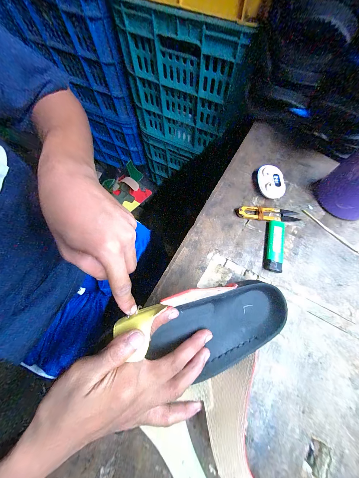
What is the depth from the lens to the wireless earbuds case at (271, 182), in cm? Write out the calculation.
Edge pixels: (271, 165), (271, 199)
True size parallel to the image plane ≈ 5.8 cm
Size in the image = 199 − 165 = 34 px
Focal length ≈ 180 px
Distance from the camera = focal length × true size ÷ size in the image = 180 × 5.8 ÷ 34 = 30.7 cm
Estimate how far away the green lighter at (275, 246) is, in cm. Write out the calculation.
Edge pixels: (276, 220), (271, 271)
True size parallel to the image plane ≈ 7.8 cm
Size in the image = √((276 − 271)² + (271 − 220)²) = 51 px
Distance from the camera = focal length × true size ÷ size in the image = 180 × 7.8 ÷ 51 = 27.5 cm
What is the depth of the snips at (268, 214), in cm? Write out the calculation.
Edge pixels: (235, 212), (301, 219)
True size parallel to the image plane ≈ 10.8 cm
Size in the image = √((301 − 235)² + (219 − 212)²) = 66 px
Distance from the camera = focal length × true size ÷ size in the image = 180 × 10.8 ÷ 66 = 29.5 cm
